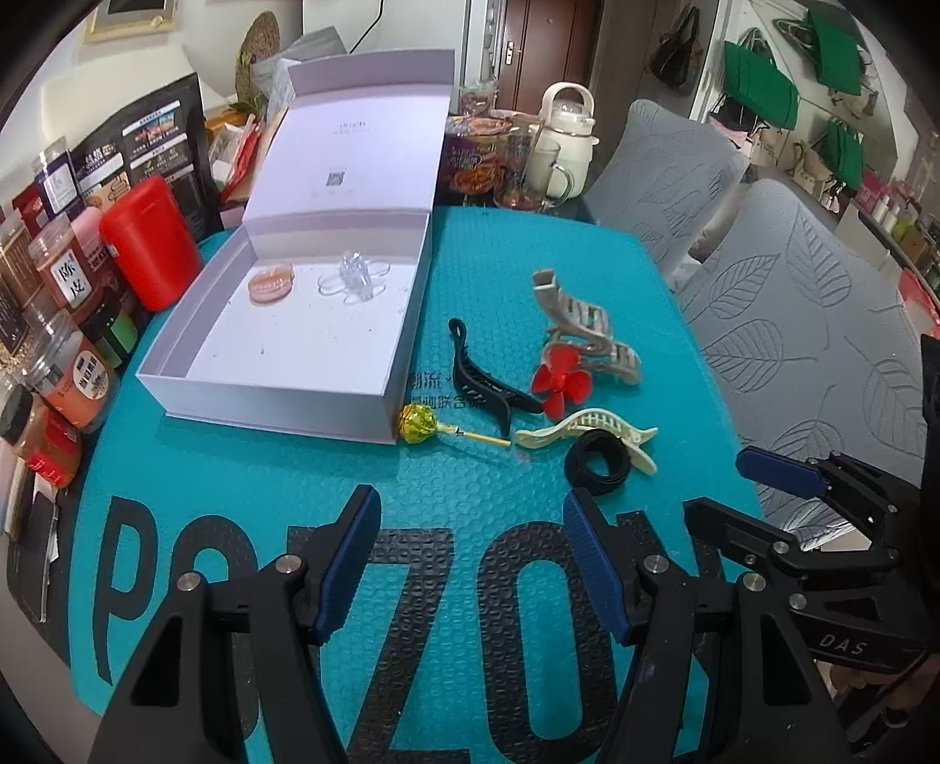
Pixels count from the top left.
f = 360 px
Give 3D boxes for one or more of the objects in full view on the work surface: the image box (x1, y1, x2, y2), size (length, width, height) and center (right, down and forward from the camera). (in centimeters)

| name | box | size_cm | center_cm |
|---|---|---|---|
| yellow lollipop | [398, 404, 511, 447] | [7.3, 2.1, 2.3] | [-1.0, 3.3, 24.2] |
| black hair clip | [448, 318, 543, 438] | [10.7, 3.9, 1.9] | [0.6, -0.8, 27.5] |
| red propeller | [531, 344, 592, 420] | [4.6, 3.2, 3.3] | [6.7, -0.1, 26.6] |

